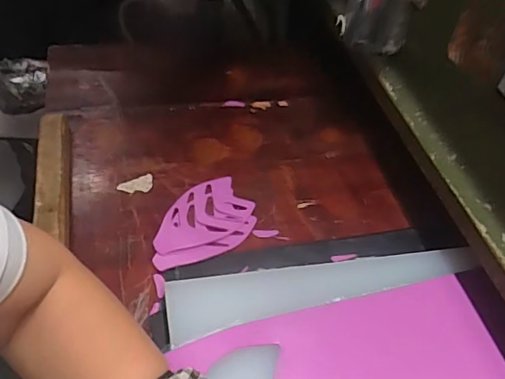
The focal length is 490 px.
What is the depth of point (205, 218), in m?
0.573
